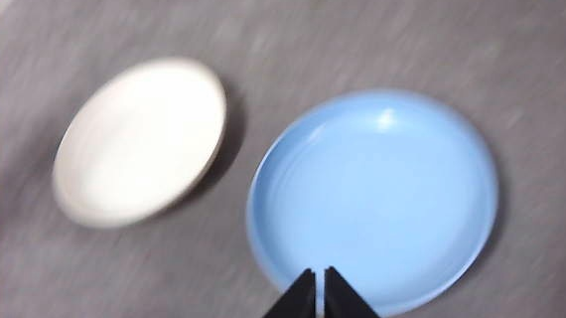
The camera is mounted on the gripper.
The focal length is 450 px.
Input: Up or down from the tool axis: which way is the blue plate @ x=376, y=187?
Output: down
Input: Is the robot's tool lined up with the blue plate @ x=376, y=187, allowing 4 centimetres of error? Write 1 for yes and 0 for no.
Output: 0
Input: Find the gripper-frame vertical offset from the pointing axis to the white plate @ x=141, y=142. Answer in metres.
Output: down: 0.07
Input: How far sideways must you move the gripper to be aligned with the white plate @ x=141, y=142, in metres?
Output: left: 0.19
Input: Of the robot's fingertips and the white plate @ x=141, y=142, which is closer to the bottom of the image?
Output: the robot's fingertips
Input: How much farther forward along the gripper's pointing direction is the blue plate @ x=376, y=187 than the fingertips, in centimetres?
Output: 25
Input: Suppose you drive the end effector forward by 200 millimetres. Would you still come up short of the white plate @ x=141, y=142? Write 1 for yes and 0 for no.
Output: 1
